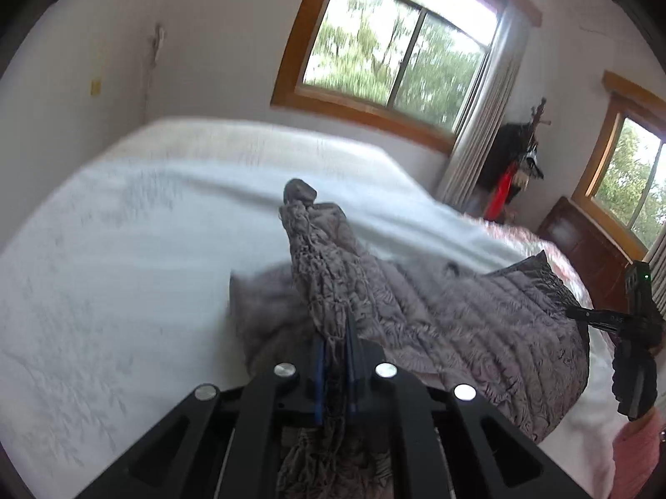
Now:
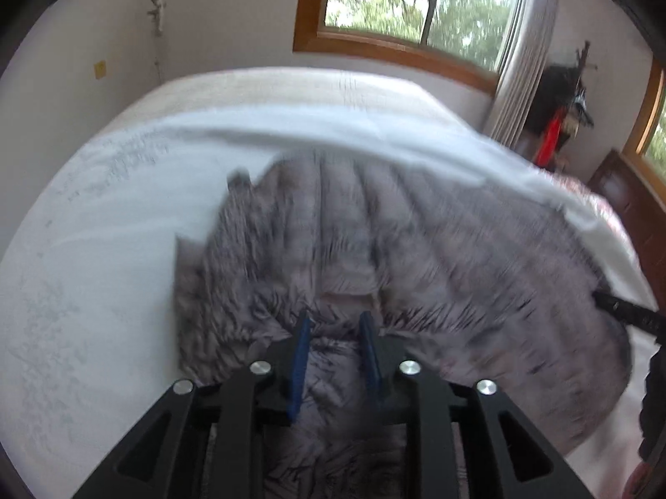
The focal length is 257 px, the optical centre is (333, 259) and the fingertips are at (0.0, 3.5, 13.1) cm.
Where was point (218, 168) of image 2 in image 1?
[235, 223]
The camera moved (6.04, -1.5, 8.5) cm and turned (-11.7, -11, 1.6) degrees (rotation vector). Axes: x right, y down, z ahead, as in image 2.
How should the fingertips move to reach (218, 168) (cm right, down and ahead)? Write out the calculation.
Same point in image 1: (235, 223)
Lens distortion: too large to triangulate
Depth ≈ 27.3 cm
Right of the camera ≈ -13.8 cm
Down from the camera ≈ -10.9 cm
From the fingertips = (right, down, depth) - fingertips = (-13.8, -10.9, 27.3) - (0.0, 3.5, 13.1) = (-13.8, -14.4, 14.2) cm
Would the fingertips close on that exact spot? no
